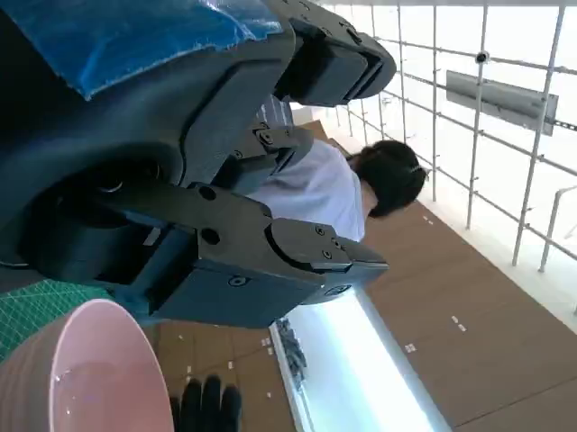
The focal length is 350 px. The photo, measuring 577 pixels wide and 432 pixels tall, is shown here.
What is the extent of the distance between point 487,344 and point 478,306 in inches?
10.07

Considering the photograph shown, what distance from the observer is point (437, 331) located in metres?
2.022

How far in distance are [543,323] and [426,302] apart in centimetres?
60.4

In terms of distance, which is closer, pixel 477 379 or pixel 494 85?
pixel 477 379

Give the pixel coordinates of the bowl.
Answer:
(85, 374)

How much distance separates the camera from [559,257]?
2.428 m

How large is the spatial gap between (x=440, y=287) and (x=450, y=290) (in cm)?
6.0

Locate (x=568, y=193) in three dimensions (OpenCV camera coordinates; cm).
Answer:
(183.8, -16.6, 228.8)

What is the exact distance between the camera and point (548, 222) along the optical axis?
2469mm

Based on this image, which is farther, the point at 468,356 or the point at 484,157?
the point at 484,157

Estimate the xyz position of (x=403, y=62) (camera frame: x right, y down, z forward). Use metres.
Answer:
(1.167, -1.569, 3.533)

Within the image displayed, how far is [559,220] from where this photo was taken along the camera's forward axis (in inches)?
94.16

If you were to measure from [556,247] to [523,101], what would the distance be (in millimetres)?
1033

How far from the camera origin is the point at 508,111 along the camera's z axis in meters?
2.530

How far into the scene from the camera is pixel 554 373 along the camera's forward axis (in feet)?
5.640

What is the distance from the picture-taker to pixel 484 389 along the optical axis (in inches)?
68.03

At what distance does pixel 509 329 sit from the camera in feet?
6.347
